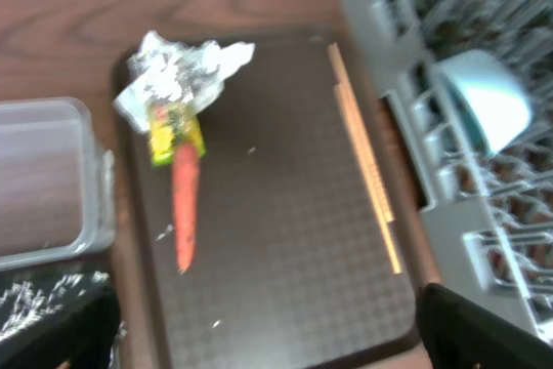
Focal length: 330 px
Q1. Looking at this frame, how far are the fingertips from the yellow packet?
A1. 0.312 meters.

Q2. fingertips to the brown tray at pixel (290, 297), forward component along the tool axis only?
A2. 0.197 meters.

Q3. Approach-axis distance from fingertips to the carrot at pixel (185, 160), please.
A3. 0.256 meters.

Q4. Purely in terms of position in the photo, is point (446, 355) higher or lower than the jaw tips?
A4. Lower.

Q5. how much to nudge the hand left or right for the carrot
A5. Left by 0.087 meters.

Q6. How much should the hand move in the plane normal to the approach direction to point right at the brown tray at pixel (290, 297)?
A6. Right by 0.023 meters, then down by 0.194 meters.

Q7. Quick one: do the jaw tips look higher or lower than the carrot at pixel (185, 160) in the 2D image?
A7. Lower.

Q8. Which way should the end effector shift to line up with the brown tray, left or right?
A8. Right.

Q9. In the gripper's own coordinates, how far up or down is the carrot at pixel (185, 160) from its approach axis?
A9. Down by 0.060 meters.

